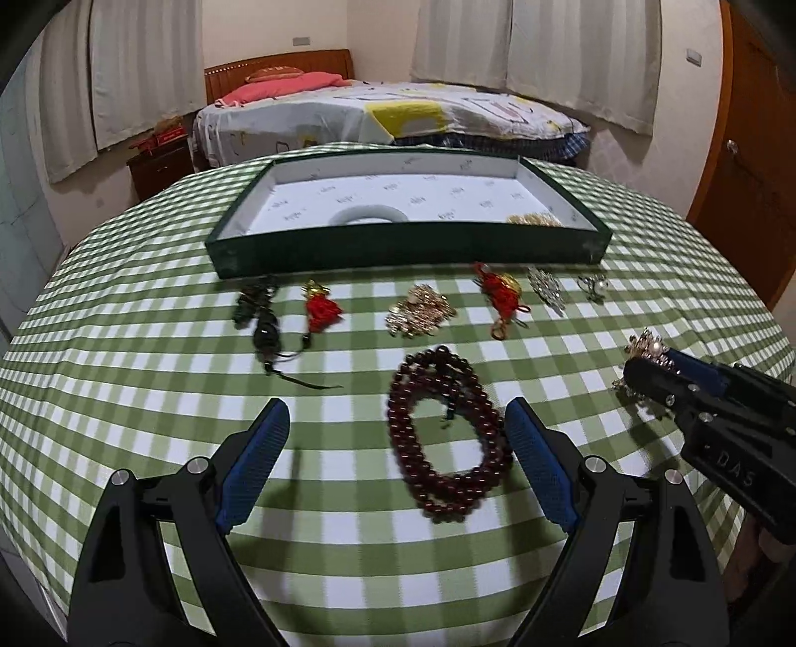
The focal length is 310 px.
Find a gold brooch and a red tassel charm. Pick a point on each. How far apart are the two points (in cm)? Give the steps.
Gold brooch: at (424, 308), depth: about 18.3 cm
Red tassel charm: at (322, 311), depth: about 17.7 cm
Offset in the image plane: about 6.0 cm
Depth offset = 18.3 - 17.7 = 0.6 cm
Straight-line distance = sqrt(offset in the image plane^2 + depth offset^2) = sqrt(6.0^2 + 0.6^2) = 6.0 cm
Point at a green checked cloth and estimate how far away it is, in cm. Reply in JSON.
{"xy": [145, 374], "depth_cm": 14.7}
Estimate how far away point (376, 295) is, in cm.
19.9
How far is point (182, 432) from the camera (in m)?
0.12
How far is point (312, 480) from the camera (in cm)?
11.6
